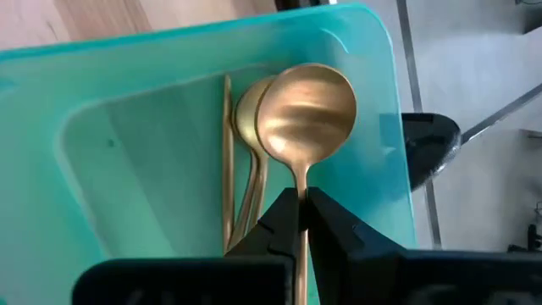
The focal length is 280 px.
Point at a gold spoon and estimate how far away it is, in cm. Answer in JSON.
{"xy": [306, 118], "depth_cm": 10.3}
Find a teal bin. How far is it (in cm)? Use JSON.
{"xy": [112, 101], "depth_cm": 11.7}
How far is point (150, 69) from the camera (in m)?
0.12
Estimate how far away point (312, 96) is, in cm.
10.1
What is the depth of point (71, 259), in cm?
11.5
